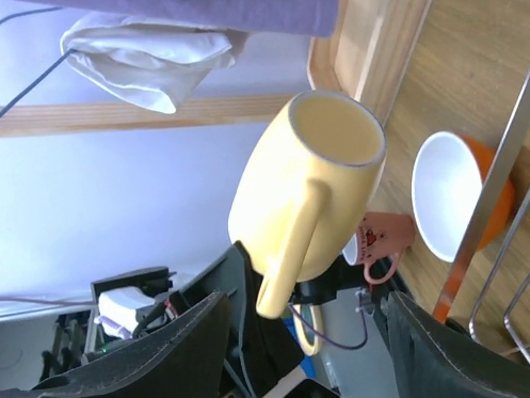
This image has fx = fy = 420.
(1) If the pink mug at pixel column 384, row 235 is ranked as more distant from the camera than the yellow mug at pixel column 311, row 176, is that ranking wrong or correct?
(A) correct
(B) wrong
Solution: (A) correct
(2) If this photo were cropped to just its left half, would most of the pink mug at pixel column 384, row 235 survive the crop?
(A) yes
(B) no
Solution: (B) no
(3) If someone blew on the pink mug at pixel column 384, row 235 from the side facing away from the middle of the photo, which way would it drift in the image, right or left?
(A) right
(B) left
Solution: (B) left
